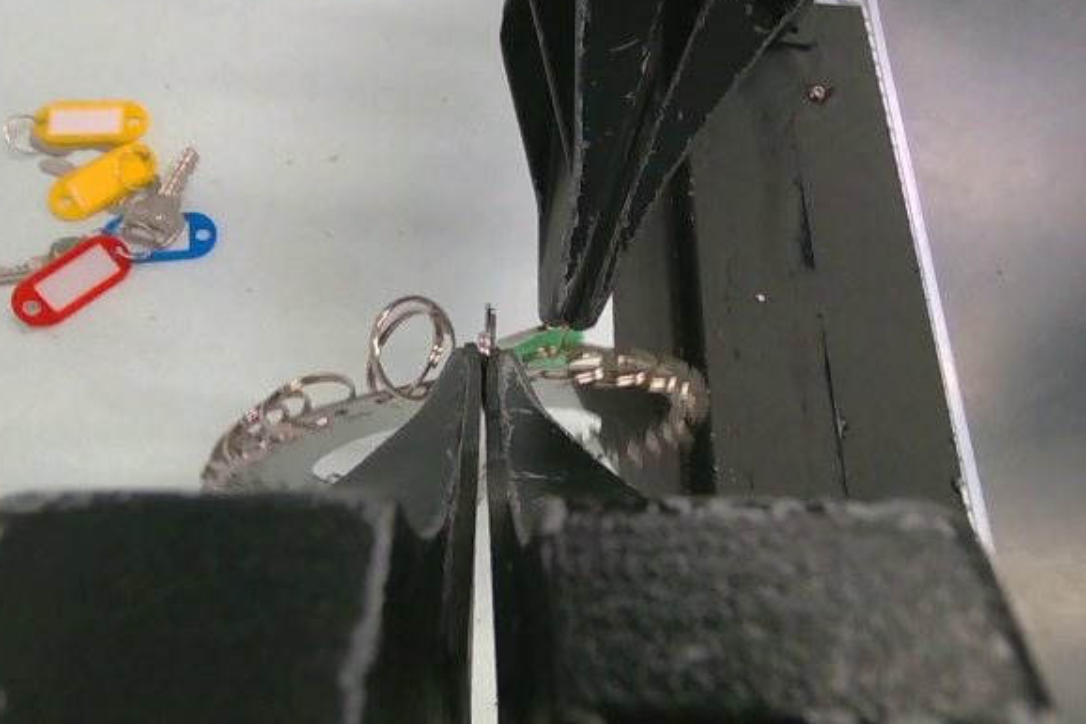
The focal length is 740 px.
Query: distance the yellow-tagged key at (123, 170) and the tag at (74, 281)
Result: 55 millimetres
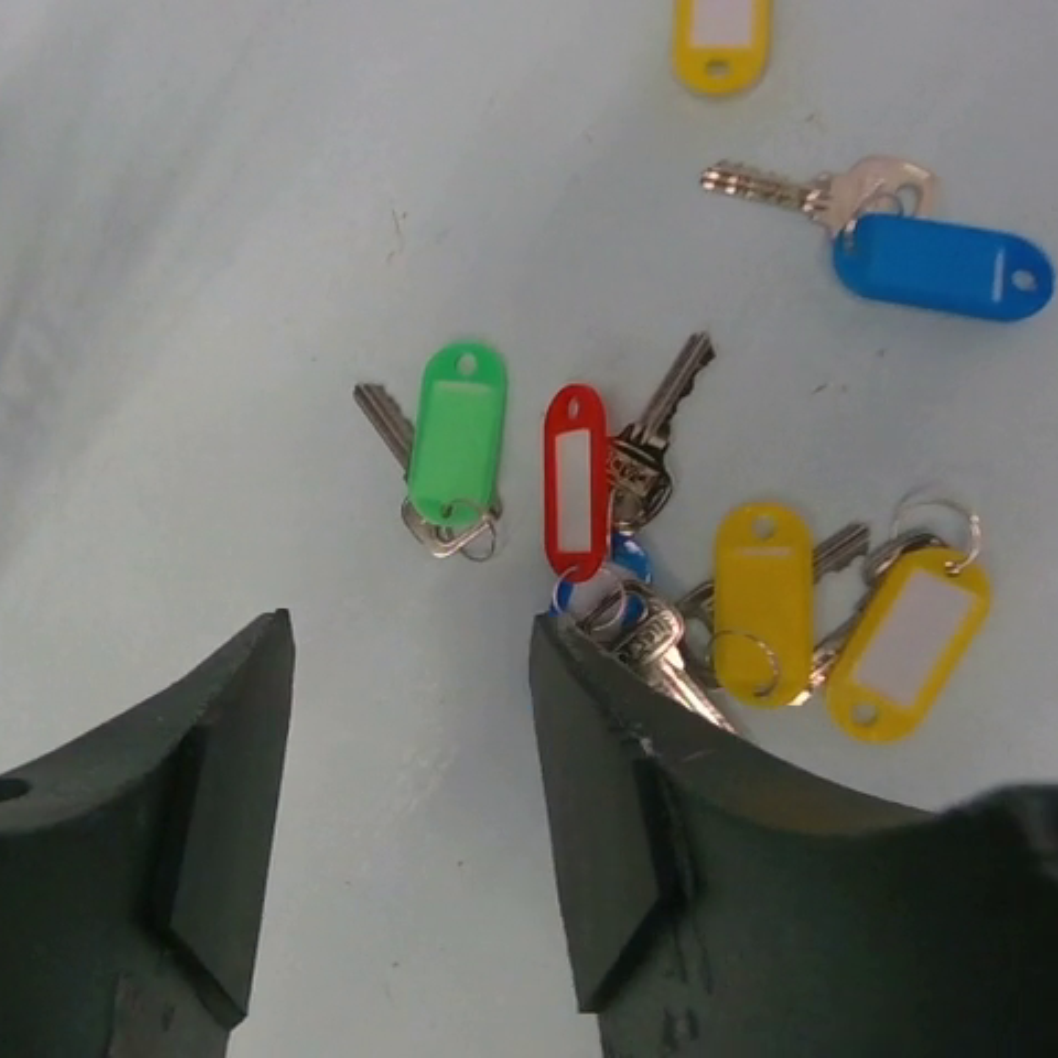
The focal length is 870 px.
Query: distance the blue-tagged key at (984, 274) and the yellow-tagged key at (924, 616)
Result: 78 millimetres
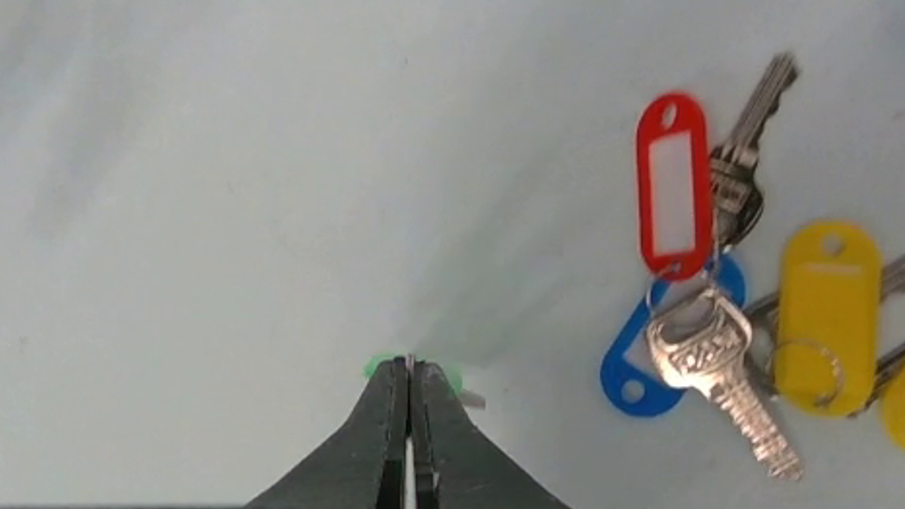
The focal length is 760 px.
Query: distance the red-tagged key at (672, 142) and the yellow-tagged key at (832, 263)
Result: 50 millimetres
